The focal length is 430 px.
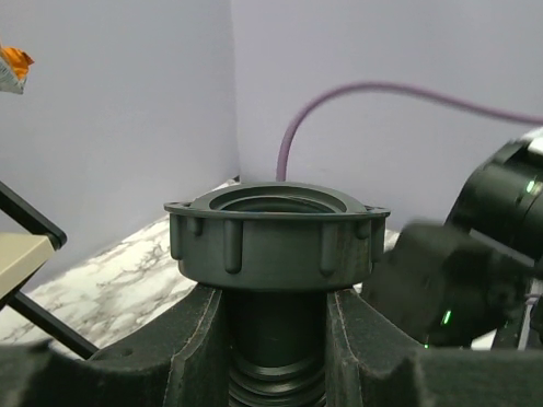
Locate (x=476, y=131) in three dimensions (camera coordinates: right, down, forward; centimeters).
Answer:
(38.6, -13.5, 78.3)

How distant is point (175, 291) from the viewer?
754mm

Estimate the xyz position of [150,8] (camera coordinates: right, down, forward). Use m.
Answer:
(-0.225, -0.364, 0.826)

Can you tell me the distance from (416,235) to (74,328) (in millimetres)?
609

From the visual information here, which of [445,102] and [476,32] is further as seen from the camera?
[445,102]

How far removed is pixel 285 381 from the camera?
0.121 m

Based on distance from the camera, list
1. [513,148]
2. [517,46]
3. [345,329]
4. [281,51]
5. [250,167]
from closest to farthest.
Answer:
1. [345,329]
2. [513,148]
3. [517,46]
4. [281,51]
5. [250,167]

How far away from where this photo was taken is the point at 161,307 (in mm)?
718

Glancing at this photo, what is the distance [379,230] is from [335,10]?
83.0cm

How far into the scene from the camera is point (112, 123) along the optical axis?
32.49 inches

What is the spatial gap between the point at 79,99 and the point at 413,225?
67.9 cm

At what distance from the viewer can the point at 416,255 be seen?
0.244 meters

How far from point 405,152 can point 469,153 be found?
0.419 ft

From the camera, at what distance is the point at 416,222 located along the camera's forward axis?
0.258 metres

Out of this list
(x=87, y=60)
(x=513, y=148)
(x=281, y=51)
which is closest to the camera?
(x=513, y=148)

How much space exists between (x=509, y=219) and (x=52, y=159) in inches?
28.20

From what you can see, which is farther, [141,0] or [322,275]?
[141,0]

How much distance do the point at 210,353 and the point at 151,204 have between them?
893 mm

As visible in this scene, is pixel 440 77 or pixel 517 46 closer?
pixel 517 46

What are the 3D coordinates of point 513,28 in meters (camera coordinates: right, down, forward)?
(0.400, -0.288, 0.686)

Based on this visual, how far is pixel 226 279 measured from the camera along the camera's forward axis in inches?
4.36

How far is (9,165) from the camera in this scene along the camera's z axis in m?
0.696

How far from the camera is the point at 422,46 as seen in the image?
783 mm
